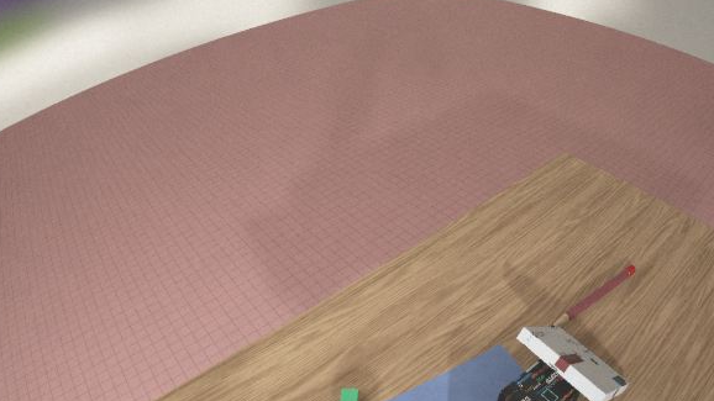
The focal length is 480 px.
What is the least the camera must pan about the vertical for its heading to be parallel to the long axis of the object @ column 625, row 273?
about 64 deg
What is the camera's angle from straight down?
about 55 deg
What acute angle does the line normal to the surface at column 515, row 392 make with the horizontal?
about 90 deg
